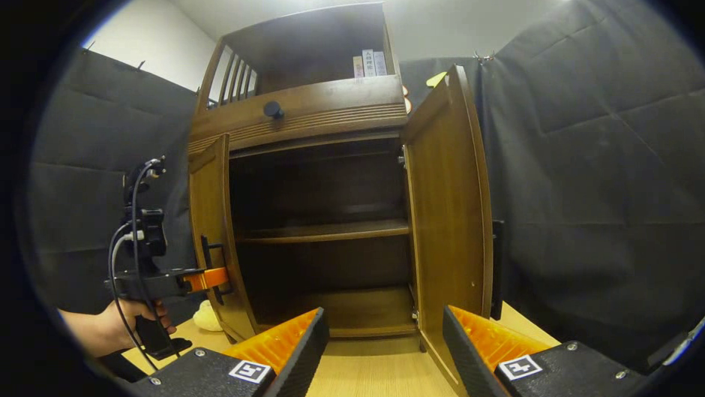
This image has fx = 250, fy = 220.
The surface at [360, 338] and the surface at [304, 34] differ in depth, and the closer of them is the surface at [360, 338].
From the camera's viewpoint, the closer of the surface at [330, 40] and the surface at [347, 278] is the surface at [330, 40].
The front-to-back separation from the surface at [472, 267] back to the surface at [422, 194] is 18.8 cm.
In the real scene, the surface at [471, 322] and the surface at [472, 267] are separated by 13.1 cm, point to point.
